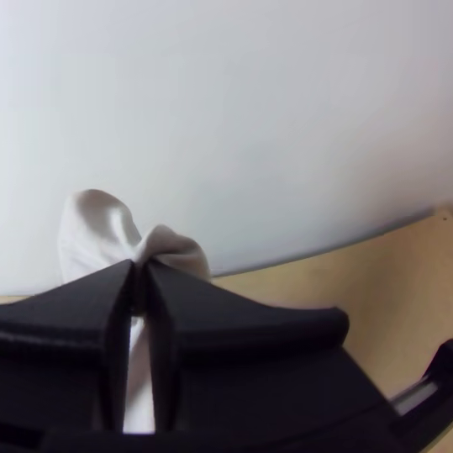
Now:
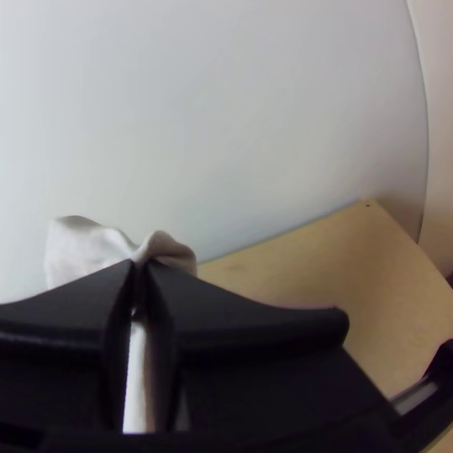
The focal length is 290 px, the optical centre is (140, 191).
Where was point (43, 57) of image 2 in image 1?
[118, 14]
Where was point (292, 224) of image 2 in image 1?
[370, 229]
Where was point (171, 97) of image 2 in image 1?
[270, 75]
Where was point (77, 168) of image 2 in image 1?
[152, 148]
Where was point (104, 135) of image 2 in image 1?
[189, 112]
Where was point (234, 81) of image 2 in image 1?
[337, 66]
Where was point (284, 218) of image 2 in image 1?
[364, 222]
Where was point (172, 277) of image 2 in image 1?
on the gripper
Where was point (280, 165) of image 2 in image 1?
[370, 165]
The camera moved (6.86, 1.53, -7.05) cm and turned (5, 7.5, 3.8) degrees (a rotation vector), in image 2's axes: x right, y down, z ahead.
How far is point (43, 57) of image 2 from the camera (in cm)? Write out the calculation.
Match in image 1: (118, 14)
Lens distortion: too large to triangulate
Depth ≈ 41.2 cm
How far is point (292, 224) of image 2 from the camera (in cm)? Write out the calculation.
Match in image 1: (370, 229)
Lens distortion: too large to triangulate
Depth ≈ 52.5 cm
